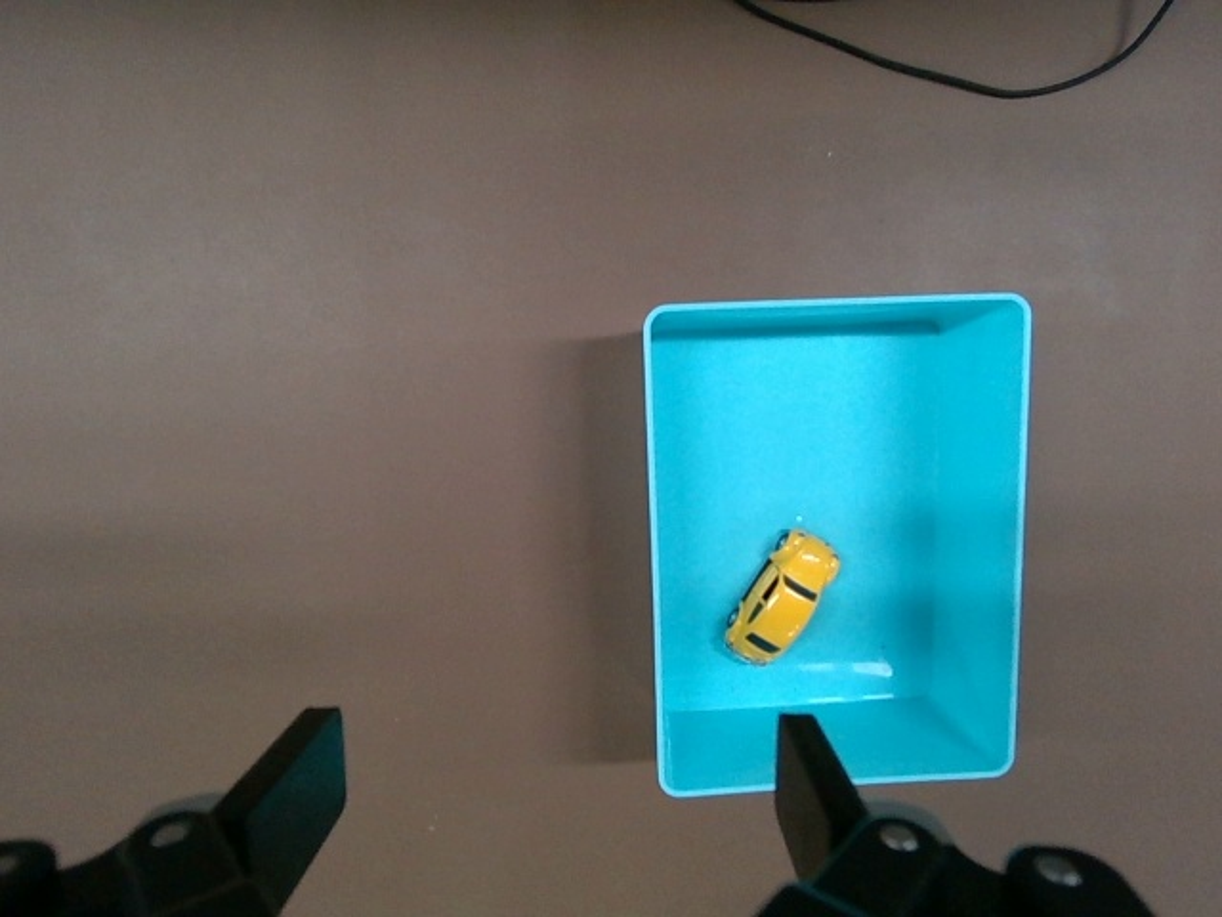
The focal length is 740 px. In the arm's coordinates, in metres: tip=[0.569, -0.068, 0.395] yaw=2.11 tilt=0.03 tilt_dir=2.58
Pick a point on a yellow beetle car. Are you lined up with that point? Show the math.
Yellow beetle car: at (774, 612)
Where the gripper would land: (583, 486)
Error right in the picture ≈ 0.140 m
Error up in the picture ≈ -0.092 m
Picture right, in the arm's axes = (cos(yaw), sin(yaw)) = (cos(2.11), sin(2.11)) = (-0.513, 0.858)
Picture up, in the arm's axes = (-sin(yaw), cos(yaw)) = (-0.858, -0.513)
Move = error right · picture right + error up · picture up = 0.140 · (-0.513, 0.858) + (-0.092) · (-0.858, -0.513) = (0.007, 0.167) m
New position = tip + move = (0.569, -0.068) + (0.007, 0.167) = (0.576, 0.099) m
Length of the move = √(0.007² + 0.167²) = 0.167 m
Lined up (within 0.02 m)? 0.167 ≥ 0.02, so no
